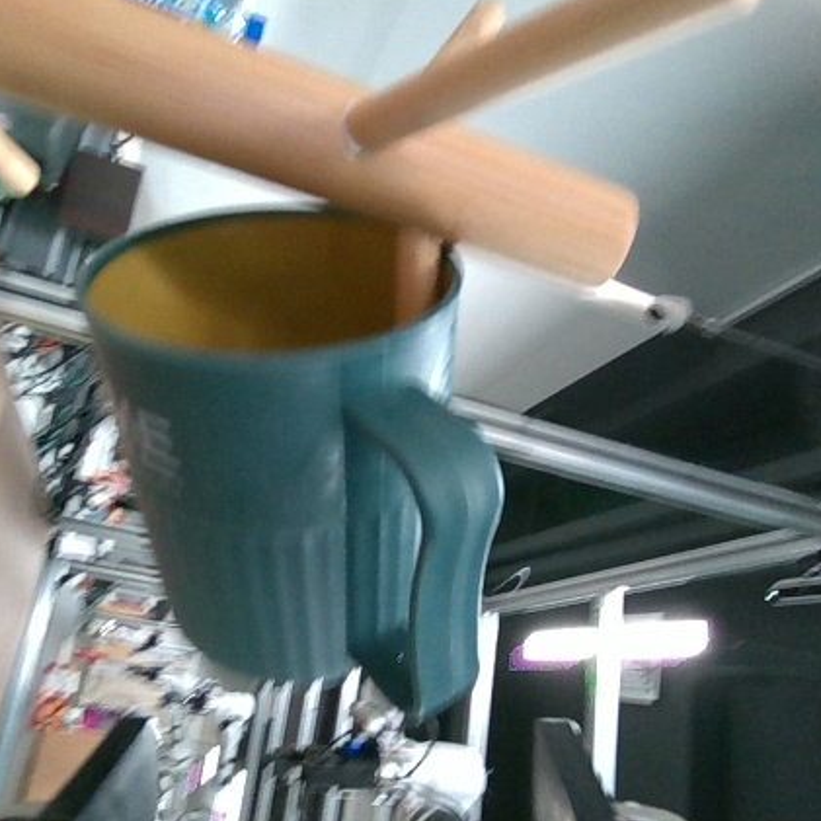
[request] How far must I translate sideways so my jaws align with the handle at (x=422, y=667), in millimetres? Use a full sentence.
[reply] The lateral shift required before the jaws line up with the handle at (x=422, y=667) is 16 millimetres right.
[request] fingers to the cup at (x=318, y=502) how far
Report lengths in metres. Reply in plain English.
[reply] Straight-line range from the fingertips to the cup at (x=318, y=502): 0.053 metres.
